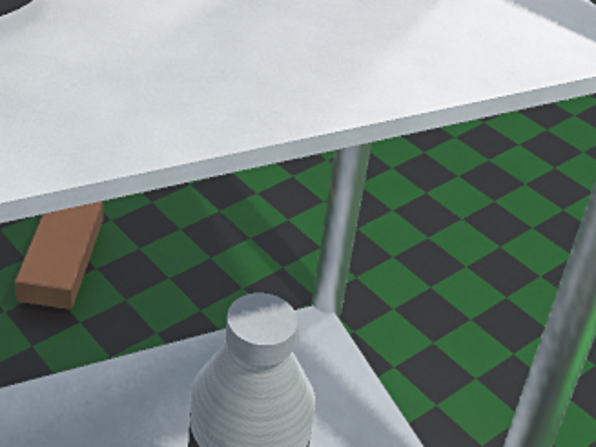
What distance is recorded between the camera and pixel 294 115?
34.6cm

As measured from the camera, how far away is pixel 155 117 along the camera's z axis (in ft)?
1.108

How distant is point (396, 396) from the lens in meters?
0.671

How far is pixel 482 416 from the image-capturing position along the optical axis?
66.8 cm

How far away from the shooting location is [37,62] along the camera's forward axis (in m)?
0.354

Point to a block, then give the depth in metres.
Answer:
(59, 256), 0.699 metres
